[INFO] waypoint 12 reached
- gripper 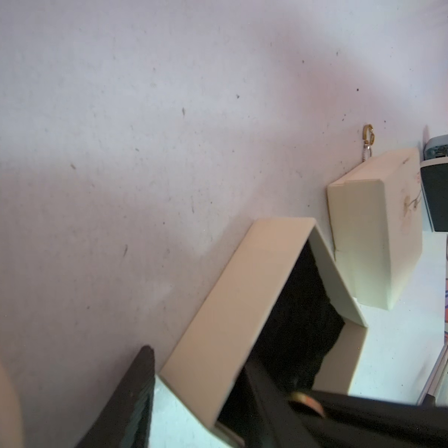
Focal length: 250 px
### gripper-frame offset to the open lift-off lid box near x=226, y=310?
Right by 1.4 cm, then up by 0.9 cm, then forward by 1.6 cm

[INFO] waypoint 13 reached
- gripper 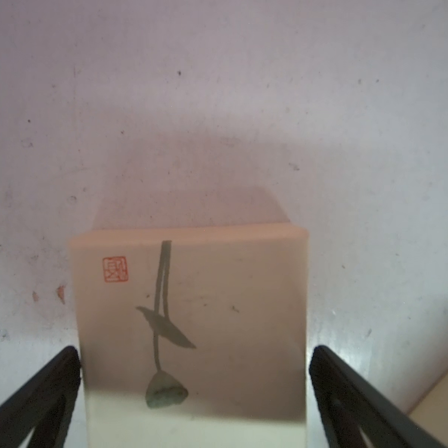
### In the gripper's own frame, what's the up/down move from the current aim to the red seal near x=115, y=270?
Up by 3.4 cm

